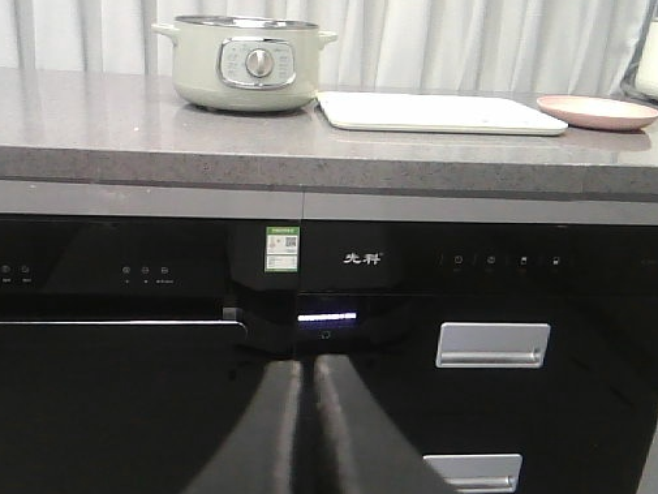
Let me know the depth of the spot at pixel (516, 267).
The distance between the lens and the spot at pixel (516, 267) is 923 mm.

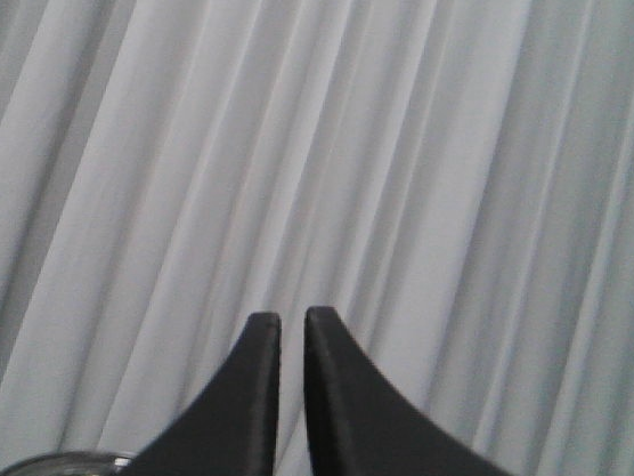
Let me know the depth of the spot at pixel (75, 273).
The distance between the lens and the spot at pixel (75, 273) is 753 mm.

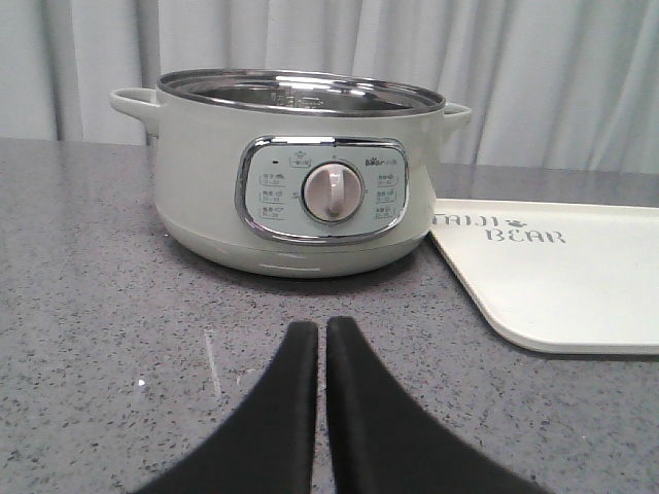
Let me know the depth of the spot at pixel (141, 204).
The distance between the lens and the spot at pixel (141, 204) is 528 mm.

